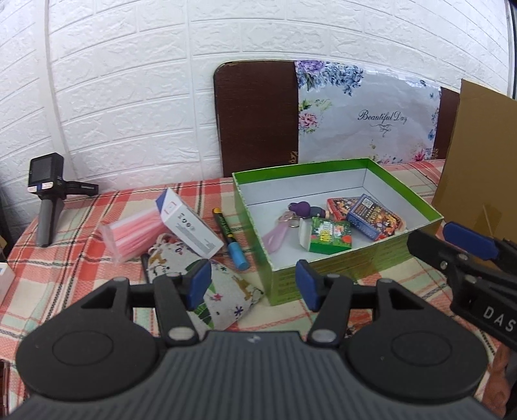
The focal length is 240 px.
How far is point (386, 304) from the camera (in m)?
0.07
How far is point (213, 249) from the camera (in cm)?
28.7
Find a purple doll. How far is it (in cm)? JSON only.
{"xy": [302, 209], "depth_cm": 37.9}
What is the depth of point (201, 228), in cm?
27.4
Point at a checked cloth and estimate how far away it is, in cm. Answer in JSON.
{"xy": [54, 276], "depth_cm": 28.5}
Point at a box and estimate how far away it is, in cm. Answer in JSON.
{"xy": [264, 193], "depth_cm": 42.0}
